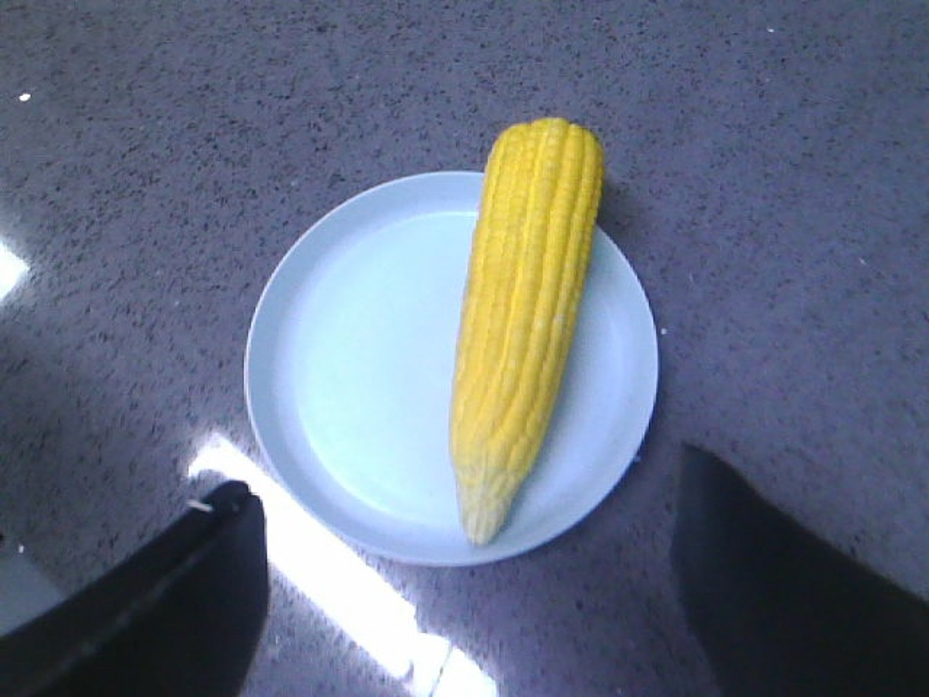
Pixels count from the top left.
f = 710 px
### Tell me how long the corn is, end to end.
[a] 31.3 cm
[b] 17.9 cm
b

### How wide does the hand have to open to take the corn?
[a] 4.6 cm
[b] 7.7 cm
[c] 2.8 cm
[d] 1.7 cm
a

